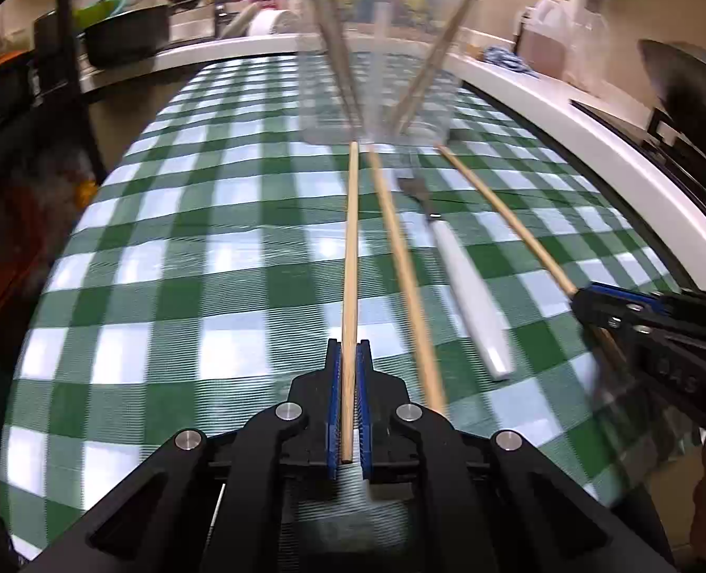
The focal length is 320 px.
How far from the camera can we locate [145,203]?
0.19m

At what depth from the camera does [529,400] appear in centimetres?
12.2

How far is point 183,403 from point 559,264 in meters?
0.22

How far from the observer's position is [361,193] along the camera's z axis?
0.21 m

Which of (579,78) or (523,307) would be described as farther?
(579,78)

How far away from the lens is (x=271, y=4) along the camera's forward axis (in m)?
0.76

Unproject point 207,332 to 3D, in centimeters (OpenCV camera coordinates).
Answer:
(-6.5, 2.1, 13.4)

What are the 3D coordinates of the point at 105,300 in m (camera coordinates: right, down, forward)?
(-0.133, 0.010, 0.136)

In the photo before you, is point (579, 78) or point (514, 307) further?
point (579, 78)

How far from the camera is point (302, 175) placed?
0.724 feet

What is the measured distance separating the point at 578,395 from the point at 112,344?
22.5 cm

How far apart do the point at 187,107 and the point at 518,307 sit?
428 millimetres

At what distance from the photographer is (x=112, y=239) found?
166 mm

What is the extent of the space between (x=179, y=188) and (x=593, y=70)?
94.8 cm

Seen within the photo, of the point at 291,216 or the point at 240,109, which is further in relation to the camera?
the point at 240,109

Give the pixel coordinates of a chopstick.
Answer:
(351,261)

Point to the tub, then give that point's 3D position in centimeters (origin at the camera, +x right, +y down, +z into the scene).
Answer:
(380, 58), at (2.3, -18.1, 21.0)

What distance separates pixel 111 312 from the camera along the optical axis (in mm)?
132

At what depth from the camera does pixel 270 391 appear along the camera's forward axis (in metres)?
0.12
